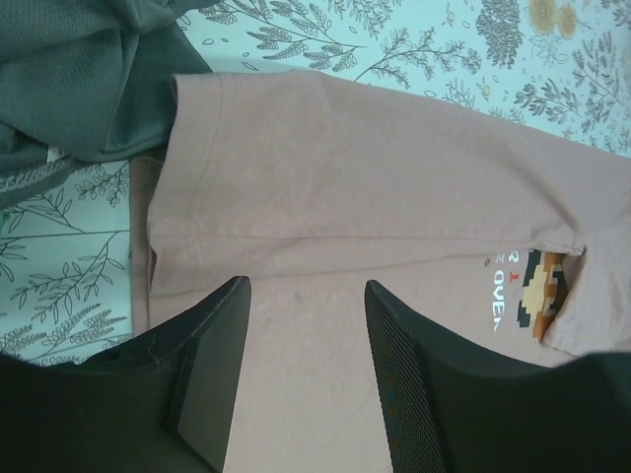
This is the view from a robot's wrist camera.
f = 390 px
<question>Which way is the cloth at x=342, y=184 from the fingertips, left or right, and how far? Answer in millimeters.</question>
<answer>right 22 mm</answer>
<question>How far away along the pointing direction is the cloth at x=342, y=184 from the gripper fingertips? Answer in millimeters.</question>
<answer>99 mm</answer>
